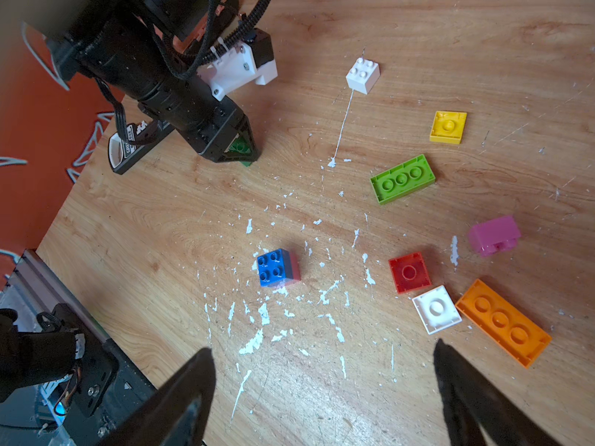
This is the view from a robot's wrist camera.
In which lateral direction, left or right, does the pink brick @ (492, 236) sit relative to the gripper? Reply in plain English.
Answer:
right
how far forward along the tool axis is the blue brick @ (274, 262) relative to the finger tips
Use cm. No need to be exact. Reply in plain English.
Answer:
Looks like 16 cm.
Is the blue brick @ (274, 262) sitting left or right of the fingertips? Reply in plain English.
Answer:
Looks like left.
